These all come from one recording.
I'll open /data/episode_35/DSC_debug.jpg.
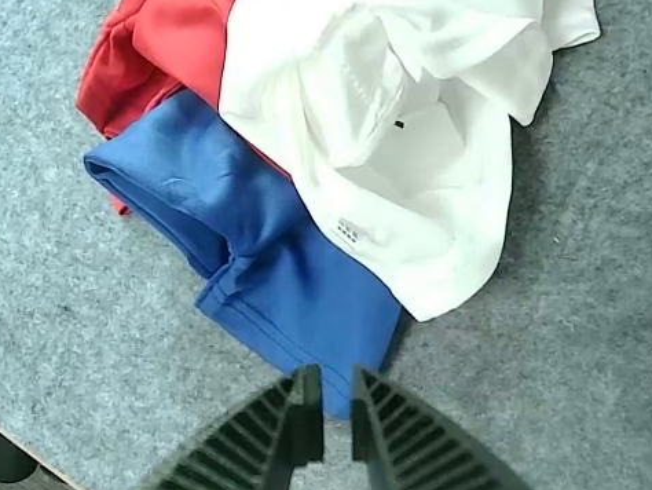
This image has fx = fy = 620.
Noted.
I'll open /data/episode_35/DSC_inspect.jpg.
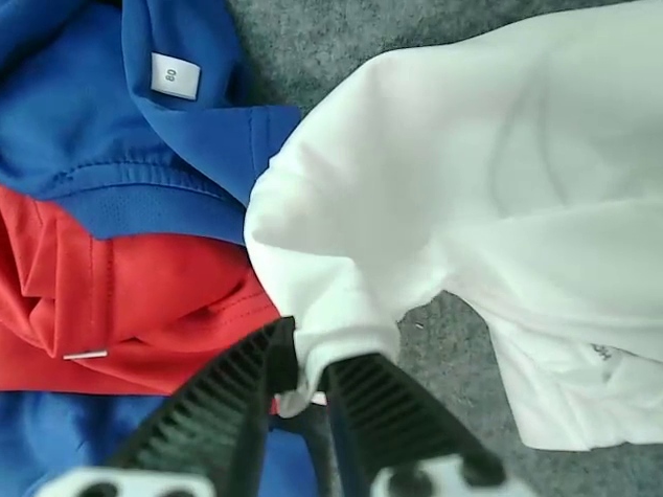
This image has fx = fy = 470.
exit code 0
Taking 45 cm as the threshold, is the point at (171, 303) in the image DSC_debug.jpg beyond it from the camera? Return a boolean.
false
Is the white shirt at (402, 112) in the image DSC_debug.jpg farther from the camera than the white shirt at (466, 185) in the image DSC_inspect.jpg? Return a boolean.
true
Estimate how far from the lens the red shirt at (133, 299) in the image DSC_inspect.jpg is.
17.5 cm
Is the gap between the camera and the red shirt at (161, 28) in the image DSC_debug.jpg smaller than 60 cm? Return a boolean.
true
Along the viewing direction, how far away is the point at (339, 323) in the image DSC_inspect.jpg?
12.0 cm
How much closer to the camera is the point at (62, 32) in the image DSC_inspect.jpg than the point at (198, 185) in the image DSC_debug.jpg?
9.8 cm
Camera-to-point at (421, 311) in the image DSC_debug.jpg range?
24.1 cm
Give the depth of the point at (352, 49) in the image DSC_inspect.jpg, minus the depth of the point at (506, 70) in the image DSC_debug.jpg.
-5.1 cm
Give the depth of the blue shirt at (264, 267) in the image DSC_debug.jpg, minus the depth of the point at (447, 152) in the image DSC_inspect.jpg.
13.6 cm
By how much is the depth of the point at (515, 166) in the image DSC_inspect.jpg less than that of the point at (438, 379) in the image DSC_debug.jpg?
10.9 cm
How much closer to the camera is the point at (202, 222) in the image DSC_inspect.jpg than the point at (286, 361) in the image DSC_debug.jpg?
12.0 cm
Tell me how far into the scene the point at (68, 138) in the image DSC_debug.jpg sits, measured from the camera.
37.1 cm
